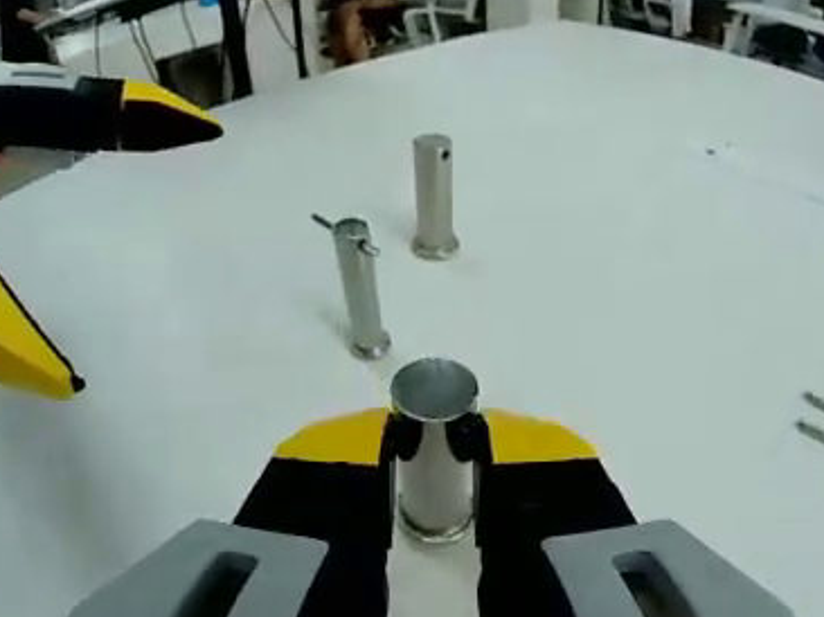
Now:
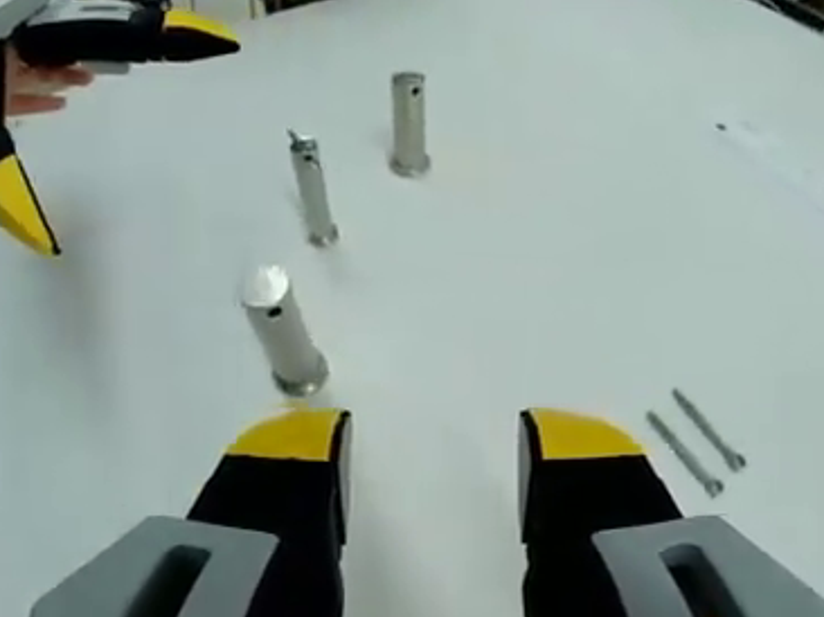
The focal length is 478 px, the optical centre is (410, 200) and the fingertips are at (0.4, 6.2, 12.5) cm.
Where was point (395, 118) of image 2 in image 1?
[417, 192]
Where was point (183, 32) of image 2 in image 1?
[147, 109]
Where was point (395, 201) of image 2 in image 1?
[436, 289]
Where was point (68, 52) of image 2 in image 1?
out of view
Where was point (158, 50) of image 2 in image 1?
[112, 136]
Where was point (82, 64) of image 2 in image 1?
[10, 152]
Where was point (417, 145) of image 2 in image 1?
[444, 221]
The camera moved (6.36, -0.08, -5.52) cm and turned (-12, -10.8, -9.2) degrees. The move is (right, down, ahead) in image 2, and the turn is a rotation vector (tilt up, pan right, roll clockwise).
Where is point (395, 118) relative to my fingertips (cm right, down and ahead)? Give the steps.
Same point in image 1: (417, 192)
Lens distortion: small
Without the rotation = (417, 192) rotated by (12, 10.8, 9.2) degrees = (519, 98)
Shift in x = 519 − 395 = 124 px
Pixels from centre = 519 − 410 = 109 px
Depth = (focal length × move right − pixels from centre × move ahead) / shift = (478 × 6.36 − 109 × (-5.52)) / 124 = (3040.08 − (-601.68)) / 124 = 3641.76 / 124 = 29.4 cm
Right of the camera = (x − centre x) × depth / focal length = (395 − 410) × 29.4 / 478 = -0.9 cm
Down from the camera = (y − centre y) × depth / focal length = (118 − 200) × 29.4 / 478 = -5.0 cm
From the fingertips = (right, down, depth) − fingertips = (-0.9, -5.0, 29.4) − (0.4, 6.2, 12.5) = (-1.3, -11.2, 16.9) cm
Would the fingertips close on that exact spot? no
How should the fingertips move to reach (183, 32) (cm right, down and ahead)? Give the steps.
Same point in image 1: (147, 109)
Lens distortion: too large to triangulate
Estimated depth ≈ 23.7 cm
Right of the camera ≈ -12.9 cm
Down from the camera ≈ -9.5 cm
From the fingertips = (right, down, depth) − fingertips = (-12.9, -9.5, 23.7) − (0.4, 6.2, 12.5) = (-13.3, -15.7, 11.2) cm
Would the fingertips close on that exact spot? no
